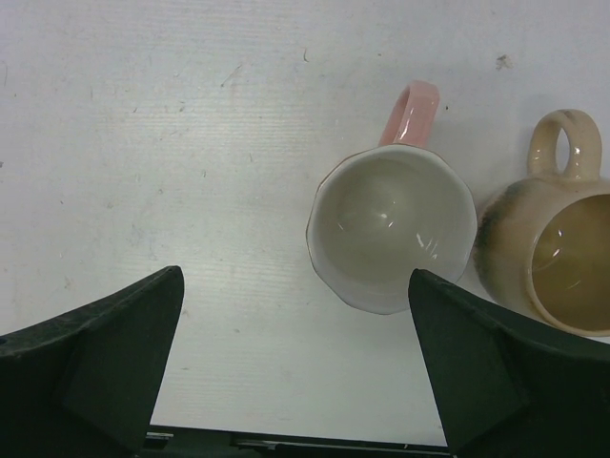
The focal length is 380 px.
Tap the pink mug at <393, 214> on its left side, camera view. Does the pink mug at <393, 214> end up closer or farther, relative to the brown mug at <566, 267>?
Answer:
closer
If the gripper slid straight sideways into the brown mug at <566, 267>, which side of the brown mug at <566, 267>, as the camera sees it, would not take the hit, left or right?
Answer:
right
